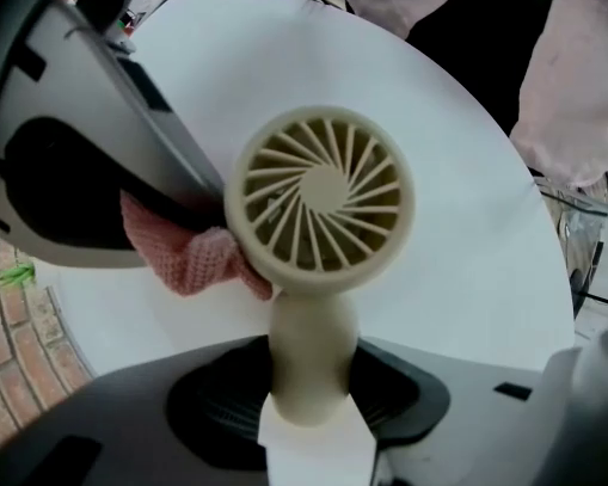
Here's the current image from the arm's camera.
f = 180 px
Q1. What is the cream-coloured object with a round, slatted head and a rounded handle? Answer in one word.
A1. Fan

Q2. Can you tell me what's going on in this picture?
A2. A robot gripper holds a small cream handheld fan above a white table, while another gripper at the left holds a piece of pink knitted cloth against it.

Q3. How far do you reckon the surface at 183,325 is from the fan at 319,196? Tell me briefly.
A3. That's roughly 14.8 cm.

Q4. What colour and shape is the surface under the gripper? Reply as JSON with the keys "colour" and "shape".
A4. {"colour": "white", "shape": "round"}

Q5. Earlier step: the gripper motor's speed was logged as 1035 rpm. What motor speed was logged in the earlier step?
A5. The logged motor speed was 1035 rpm.

